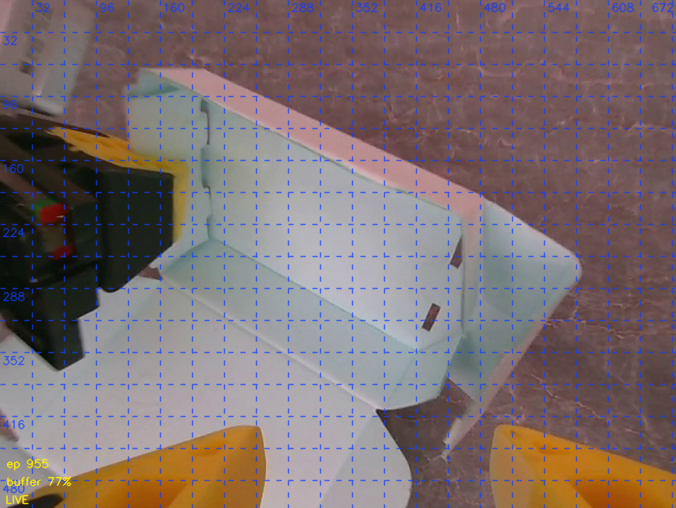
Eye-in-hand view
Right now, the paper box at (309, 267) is 0.169 m from the gripper tips.
